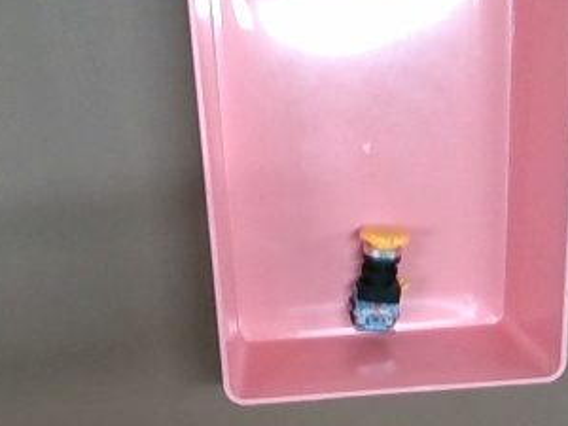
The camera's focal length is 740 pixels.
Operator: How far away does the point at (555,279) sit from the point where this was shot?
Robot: 20.7 inches
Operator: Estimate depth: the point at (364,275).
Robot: 22.9 inches
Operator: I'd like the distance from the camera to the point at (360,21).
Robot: 22.3 inches
